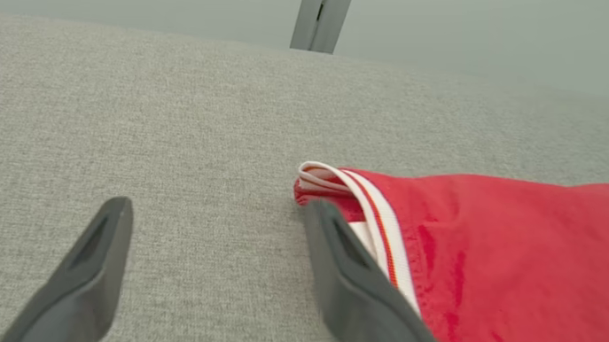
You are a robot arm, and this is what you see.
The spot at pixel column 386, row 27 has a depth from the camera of 739 millimeters.
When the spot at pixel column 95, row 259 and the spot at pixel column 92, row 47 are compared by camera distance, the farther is the spot at pixel column 92, row 47.
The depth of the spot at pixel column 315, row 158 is 263 millimeters.
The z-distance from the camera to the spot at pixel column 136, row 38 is 343 millimeters.
